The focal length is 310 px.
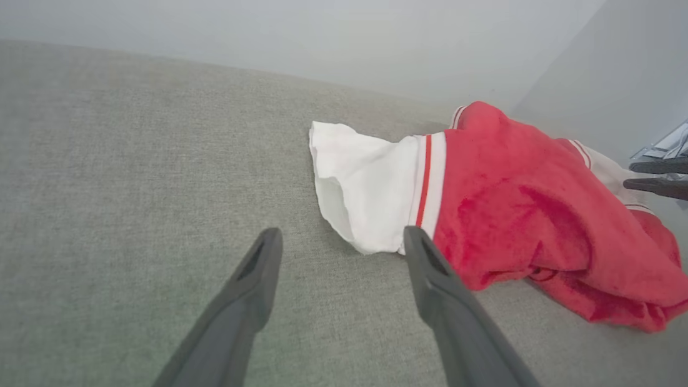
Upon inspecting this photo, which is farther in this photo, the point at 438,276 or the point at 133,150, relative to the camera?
the point at 133,150

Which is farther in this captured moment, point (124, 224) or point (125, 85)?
point (125, 85)

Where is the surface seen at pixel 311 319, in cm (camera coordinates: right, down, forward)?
(-1.7, 6.6, 16.2)

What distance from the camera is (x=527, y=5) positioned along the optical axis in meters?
0.534

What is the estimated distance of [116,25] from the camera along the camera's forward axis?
1.269 ft

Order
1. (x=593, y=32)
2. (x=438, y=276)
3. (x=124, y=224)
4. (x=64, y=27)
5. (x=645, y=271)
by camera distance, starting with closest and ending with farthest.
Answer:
(x=438, y=276) → (x=124, y=224) → (x=645, y=271) → (x=64, y=27) → (x=593, y=32)

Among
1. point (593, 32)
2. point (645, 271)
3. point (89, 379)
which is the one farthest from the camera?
point (593, 32)

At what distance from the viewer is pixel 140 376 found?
126 millimetres

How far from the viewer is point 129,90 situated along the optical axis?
0.232 m

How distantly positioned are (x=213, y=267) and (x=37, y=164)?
0.120 metres

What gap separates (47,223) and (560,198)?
299 mm

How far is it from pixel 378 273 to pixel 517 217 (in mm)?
102

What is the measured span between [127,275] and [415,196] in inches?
6.39

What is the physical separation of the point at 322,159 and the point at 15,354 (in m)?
0.184

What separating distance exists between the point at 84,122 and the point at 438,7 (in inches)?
20.00

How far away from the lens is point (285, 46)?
47.3 centimetres

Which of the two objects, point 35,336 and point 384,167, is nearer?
point 35,336

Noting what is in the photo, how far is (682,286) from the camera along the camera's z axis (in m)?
0.219

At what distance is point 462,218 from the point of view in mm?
205

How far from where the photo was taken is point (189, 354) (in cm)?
6.3

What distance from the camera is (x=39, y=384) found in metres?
0.114

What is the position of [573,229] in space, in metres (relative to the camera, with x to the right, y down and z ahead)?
(0.156, 0.024, 0.204)

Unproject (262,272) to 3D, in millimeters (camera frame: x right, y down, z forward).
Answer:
(-23, 22, 86)
